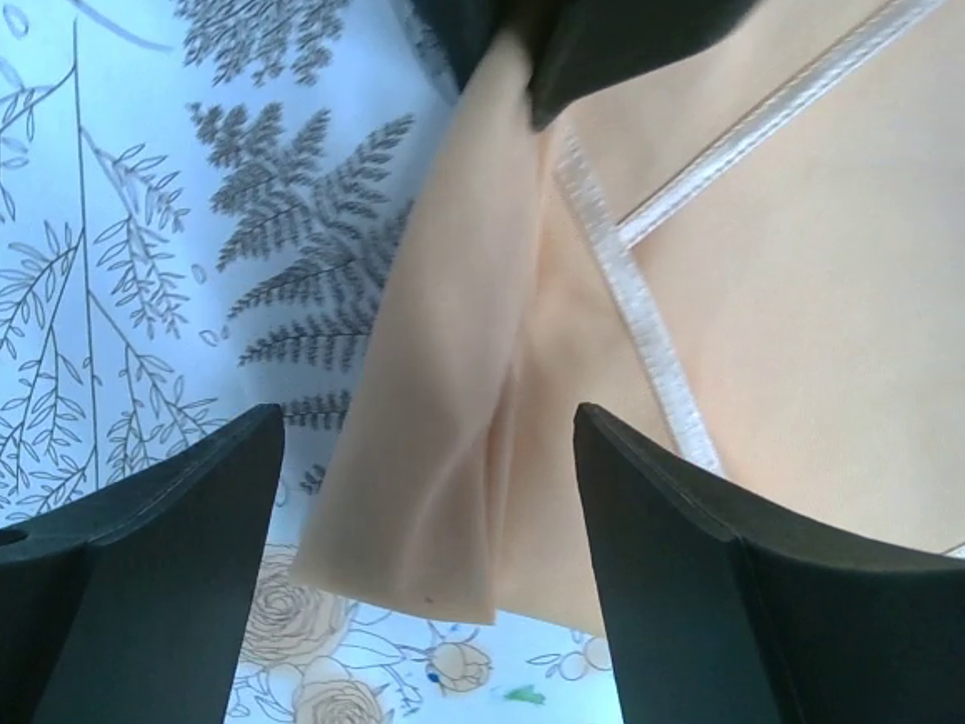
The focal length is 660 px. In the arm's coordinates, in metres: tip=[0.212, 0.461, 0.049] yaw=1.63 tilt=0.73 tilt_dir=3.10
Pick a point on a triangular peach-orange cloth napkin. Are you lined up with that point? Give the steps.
Triangular peach-orange cloth napkin: at (719, 257)
Spot straight below the gripper: (423, 411)
Offset right in the picture ≈ 0.082 m
Offset up in the picture ≈ 0.035 m
Picture right, in the arm's axes = (cos(yaw), sin(yaw)) = (cos(1.63), sin(1.63)) = (-0.059, 0.998)
Picture up, in the arm's axes = (-sin(yaw), cos(yaw)) = (-0.998, -0.059)
Move = offset right × picture right + offset up × picture up = 0.082 × (-0.059, 0.998) + 0.035 × (-0.998, -0.059) = (-0.040, 0.080) m
New position = tip + move = (0.212, 0.461) + (-0.040, 0.080) = (0.172, 0.541) m
Distance to move = √((-0.040)² + 0.080²) = 0.089 m
Lined up (within 0.02 m)? 0.089 ≥ 0.02, so no
